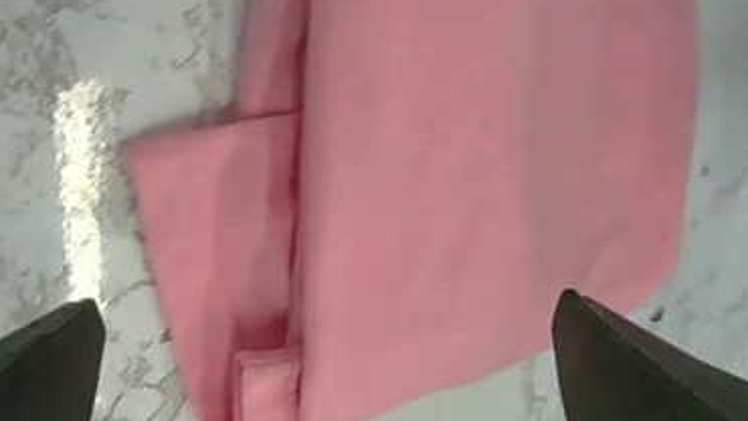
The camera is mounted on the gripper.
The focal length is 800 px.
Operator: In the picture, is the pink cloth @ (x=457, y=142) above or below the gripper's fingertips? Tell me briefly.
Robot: In the picture, the pink cloth @ (x=457, y=142) is above the gripper's fingertips.
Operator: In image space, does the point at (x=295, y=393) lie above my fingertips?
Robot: No.
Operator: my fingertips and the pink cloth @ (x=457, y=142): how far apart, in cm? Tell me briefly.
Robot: Distance from the claw tips to the pink cloth @ (x=457, y=142) is estimated at 12.9 centimeters.
